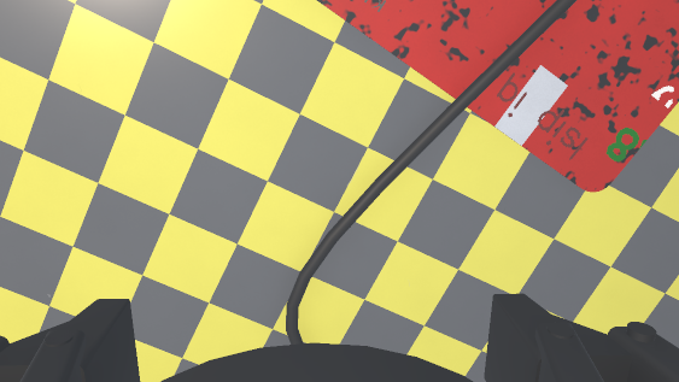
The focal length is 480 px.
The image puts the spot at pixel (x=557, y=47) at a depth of 22.0cm.
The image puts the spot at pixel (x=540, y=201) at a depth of 24.1cm.
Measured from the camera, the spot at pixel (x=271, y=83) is 21.6cm away.
